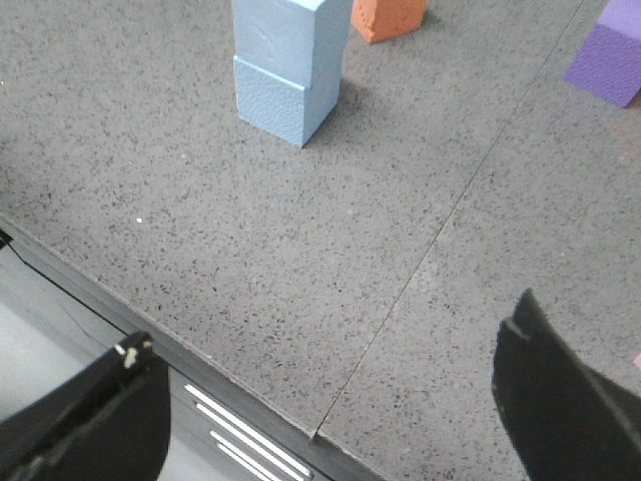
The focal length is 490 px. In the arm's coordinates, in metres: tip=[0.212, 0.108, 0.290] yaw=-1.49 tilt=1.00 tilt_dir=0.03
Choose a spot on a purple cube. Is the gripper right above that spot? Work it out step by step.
Purple cube: at (606, 67)
Where the gripper would land: below the image
Offset right in the image ≈ 0.257 m
Offset up in the image ≈ 0.319 m
Image right, in the arm's axes = (cos(yaw), sin(yaw)) = (cos(-1.49), sin(-1.49)) = (0.081, -0.997)
Image up, in the arm's axes = (-sin(yaw), cos(yaw)) = (0.997, 0.081)
Move = offset right × image right + offset up × image up = 0.257 × (0.081, -0.997) + 0.319 × (0.997, 0.081) = (0.339, -0.230) m
Target = tip + move = (0.212, 0.108) + (0.339, -0.230) = (0.551, -0.122) m
Length of the move = √(0.339² + (-0.230)²) = 0.410 m
Lined up (within 0.02 m)? 0.410 ≥ 0.02, so no
